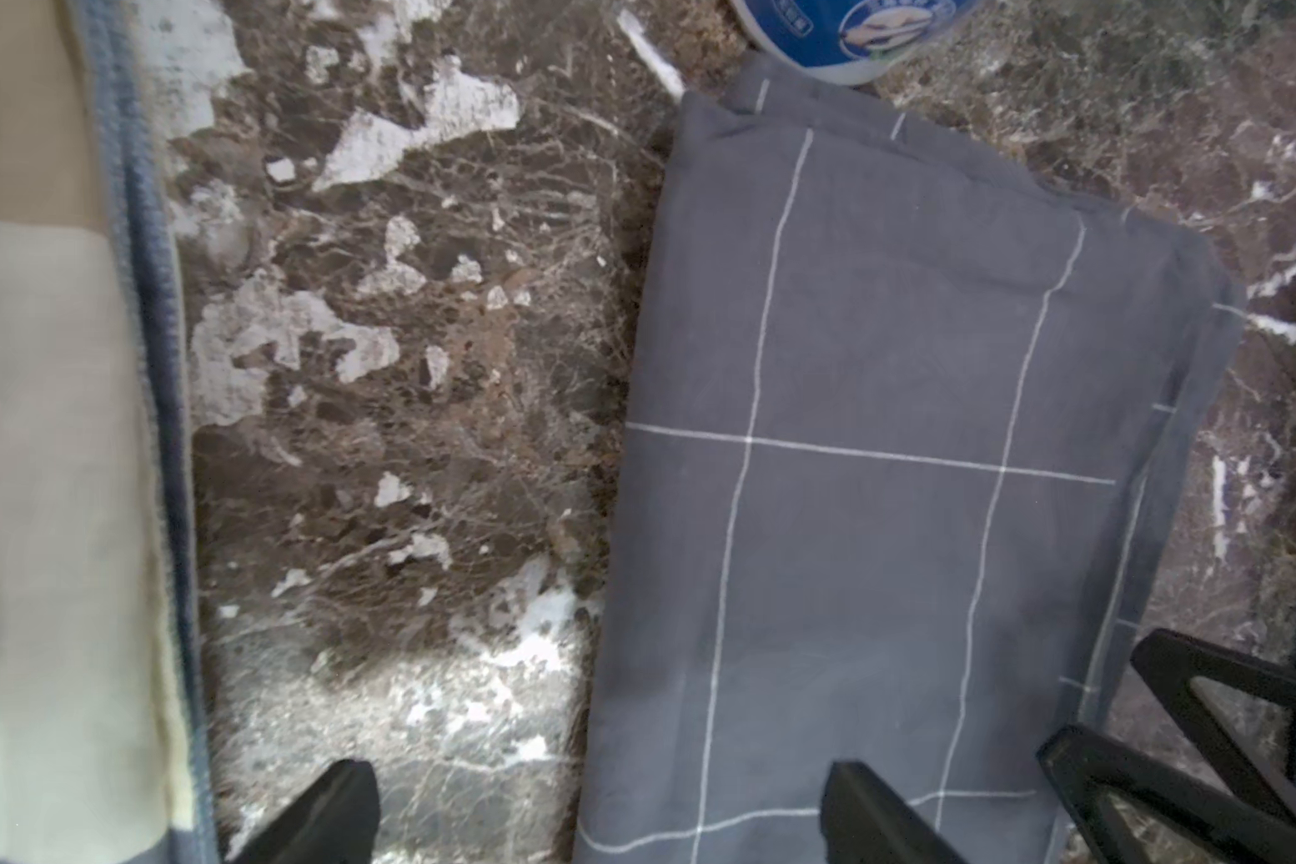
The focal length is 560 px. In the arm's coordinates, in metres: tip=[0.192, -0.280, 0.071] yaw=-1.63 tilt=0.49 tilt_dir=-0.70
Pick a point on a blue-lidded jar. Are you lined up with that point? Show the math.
Blue-lidded jar: pixel (836, 24)
Where the gripper would land: (538, 659)
Offset right in the picture ≈ 0.066 m
Offset up in the picture ≈ 0.143 m
Picture right, in the arm's axes = (cos(yaw), sin(yaw)) = (cos(-1.63), sin(-1.63)) = (-0.059, -0.998)
Picture up, in the arm's axes = (-sin(yaw), cos(yaw)) = (0.998, -0.059)
Move = offset right * picture right + offset up * picture up = 0.066 * (-0.059, -0.998) + 0.143 * (0.998, -0.059) = (0.139, -0.074) m
Target = tip + move = (0.192, -0.280) + (0.139, -0.074) = (0.331, -0.354) m
Length of the move = sqrt(0.139^2 + (-0.074)^2) = 0.157 m
Lined up (within 0.02 m)? 0.157 >= 0.02, so no
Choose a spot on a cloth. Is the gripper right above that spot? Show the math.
Cloth: pixel (930, 358)
Where the gripper would land: (538, 659)
Offset right in the picture ≈ 0.097 m
Offset up in the picture ≈ 0.073 m
Picture right, in the arm's axes = (cos(yaw), sin(yaw)) = (cos(-1.63), sin(-1.63)) = (-0.059, -0.998)
Picture up, in the arm's axes = (-sin(yaw), cos(yaw)) = (0.998, -0.059)
Move = offset right * picture right + offset up * picture up = 0.097 * (-0.059, -0.998) + 0.073 * (0.998, -0.059) = (0.067, -0.101) m
Target = tip + move = (0.192, -0.280) + (0.067, -0.101) = (0.259, -0.381) m
Length of the move = sqrt(0.067^2 + (-0.101)^2) = 0.121 m
Lined up (within 0.02 m)? 0.121 >= 0.02, so no
